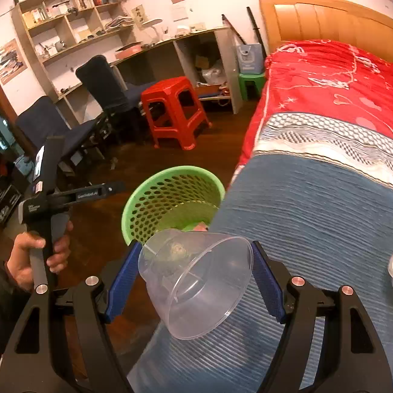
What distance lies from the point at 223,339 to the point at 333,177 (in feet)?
0.88

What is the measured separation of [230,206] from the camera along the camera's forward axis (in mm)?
286

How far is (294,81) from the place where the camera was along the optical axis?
0.51 m

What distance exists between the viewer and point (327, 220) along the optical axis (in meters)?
0.20

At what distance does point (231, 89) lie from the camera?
1.30m

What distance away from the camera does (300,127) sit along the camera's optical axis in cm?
33.5

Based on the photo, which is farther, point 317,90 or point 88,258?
point 88,258

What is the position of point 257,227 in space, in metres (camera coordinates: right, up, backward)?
(0.078, -0.040, -0.229)

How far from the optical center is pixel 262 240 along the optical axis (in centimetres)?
21.3

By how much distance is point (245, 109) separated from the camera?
1459 millimetres

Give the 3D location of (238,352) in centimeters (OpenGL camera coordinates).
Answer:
(4.1, -15.1, -12.9)

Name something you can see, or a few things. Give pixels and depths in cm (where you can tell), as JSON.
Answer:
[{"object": "blue blanket", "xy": [329, 211], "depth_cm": 20.1}, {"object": "basket", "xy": [175, 170], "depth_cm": 50.9}, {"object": "clear plastic cup", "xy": [209, 302]}]

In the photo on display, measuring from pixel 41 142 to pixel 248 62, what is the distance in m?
1.89

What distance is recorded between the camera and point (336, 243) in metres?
0.17

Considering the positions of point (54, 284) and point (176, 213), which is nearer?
point (54, 284)

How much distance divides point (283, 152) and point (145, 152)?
128.9cm

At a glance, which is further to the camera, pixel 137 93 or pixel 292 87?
pixel 137 93

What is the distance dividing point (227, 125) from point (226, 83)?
0.40 meters
